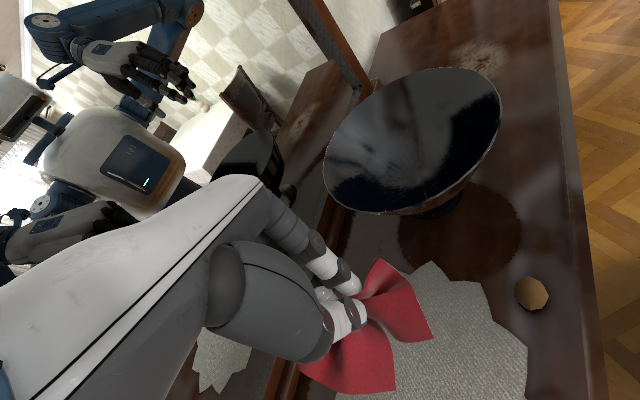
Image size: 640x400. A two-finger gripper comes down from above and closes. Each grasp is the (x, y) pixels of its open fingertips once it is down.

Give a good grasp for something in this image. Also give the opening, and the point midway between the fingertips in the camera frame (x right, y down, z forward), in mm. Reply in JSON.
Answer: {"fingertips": [[504, 293], [559, 297]], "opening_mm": 56, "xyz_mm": [276, 125, 331]}

